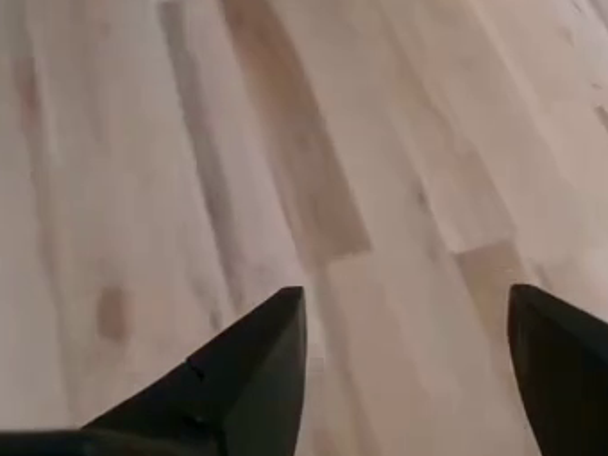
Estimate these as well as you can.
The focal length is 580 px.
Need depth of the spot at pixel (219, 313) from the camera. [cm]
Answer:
34.3
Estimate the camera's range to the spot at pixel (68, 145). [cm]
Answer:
39.8
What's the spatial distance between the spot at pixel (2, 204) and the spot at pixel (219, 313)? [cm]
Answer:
15.9
